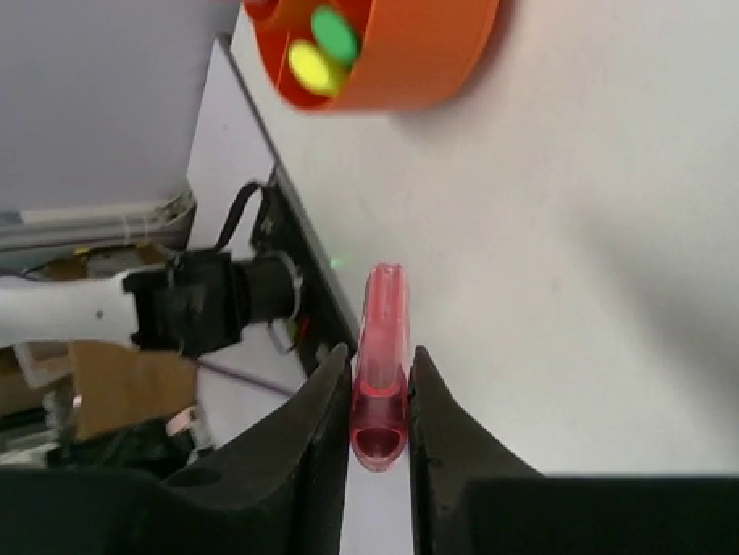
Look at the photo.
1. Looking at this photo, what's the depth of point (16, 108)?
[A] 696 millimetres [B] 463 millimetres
[A] 696 millimetres
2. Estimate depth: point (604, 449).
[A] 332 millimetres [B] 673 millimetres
[A] 332 millimetres
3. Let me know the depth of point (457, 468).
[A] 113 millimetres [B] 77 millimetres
[B] 77 millimetres
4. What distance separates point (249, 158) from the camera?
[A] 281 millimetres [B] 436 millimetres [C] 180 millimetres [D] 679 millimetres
[D] 679 millimetres
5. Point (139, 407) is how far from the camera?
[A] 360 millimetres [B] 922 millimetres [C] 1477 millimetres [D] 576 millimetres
[B] 922 millimetres
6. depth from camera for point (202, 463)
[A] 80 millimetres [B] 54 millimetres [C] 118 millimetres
[A] 80 millimetres
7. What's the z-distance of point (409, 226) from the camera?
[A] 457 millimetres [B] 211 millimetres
[A] 457 millimetres
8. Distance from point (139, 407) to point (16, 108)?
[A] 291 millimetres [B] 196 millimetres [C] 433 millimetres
[C] 433 millimetres
